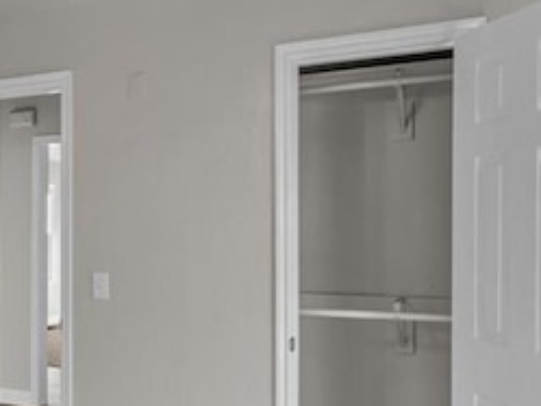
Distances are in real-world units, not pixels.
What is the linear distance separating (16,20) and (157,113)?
3.14ft

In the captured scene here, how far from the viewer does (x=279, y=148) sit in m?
3.02

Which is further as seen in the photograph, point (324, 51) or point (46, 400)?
point (46, 400)

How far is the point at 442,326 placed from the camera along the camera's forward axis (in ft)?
12.0

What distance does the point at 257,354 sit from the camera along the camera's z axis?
303 cm

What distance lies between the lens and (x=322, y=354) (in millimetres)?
3839

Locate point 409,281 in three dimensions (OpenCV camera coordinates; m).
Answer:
(0.66, 0.39, 3.70)

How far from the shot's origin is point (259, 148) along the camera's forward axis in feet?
10.0

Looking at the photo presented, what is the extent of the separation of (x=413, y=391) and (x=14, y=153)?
361 cm

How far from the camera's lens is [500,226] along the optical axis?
2.48 m

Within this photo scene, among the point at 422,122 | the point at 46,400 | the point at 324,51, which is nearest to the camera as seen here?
the point at 324,51

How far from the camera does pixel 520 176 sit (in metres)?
2.41

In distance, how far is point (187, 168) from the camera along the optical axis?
3167 millimetres

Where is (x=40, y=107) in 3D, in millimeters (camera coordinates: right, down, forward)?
(-1816, -754, 5554)

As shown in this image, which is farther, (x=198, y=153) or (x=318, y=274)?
(x=318, y=274)

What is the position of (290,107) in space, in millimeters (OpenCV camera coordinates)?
(66, -386, 3043)

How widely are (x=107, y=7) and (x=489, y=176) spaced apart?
6.11 ft

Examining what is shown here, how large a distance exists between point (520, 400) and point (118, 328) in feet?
5.59

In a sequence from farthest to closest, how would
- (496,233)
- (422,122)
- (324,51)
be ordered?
(422,122) → (324,51) → (496,233)

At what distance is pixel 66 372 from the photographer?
332 centimetres

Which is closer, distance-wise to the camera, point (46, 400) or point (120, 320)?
point (120, 320)

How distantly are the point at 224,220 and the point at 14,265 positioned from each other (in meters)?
3.11

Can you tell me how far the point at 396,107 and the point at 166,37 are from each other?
1.20 m
